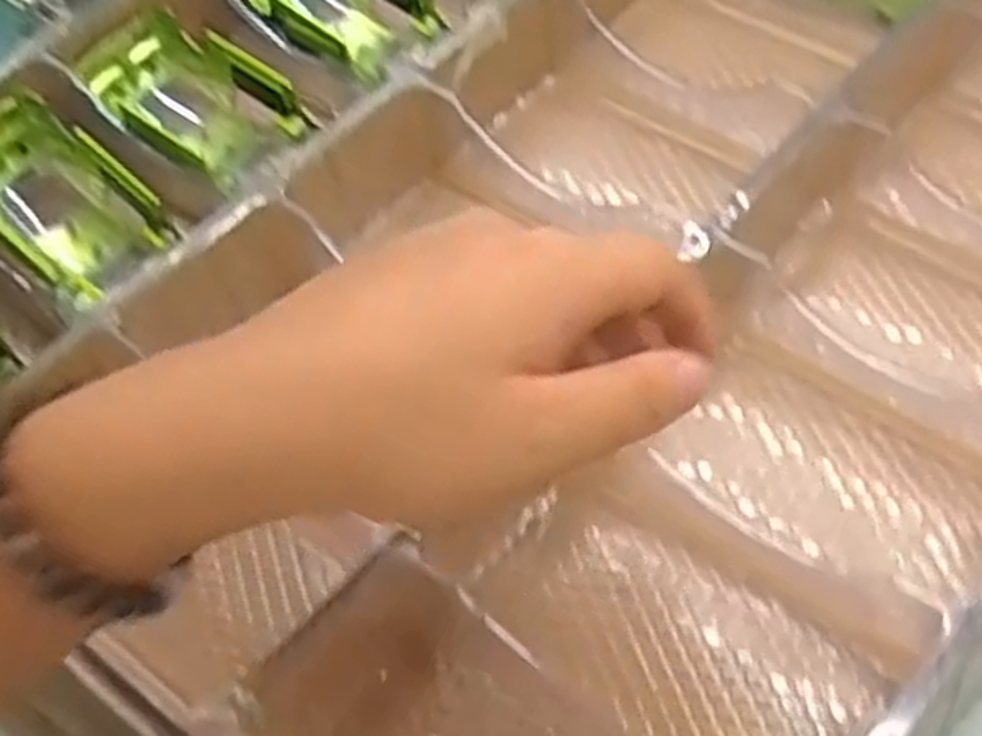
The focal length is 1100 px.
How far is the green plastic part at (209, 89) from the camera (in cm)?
48.9
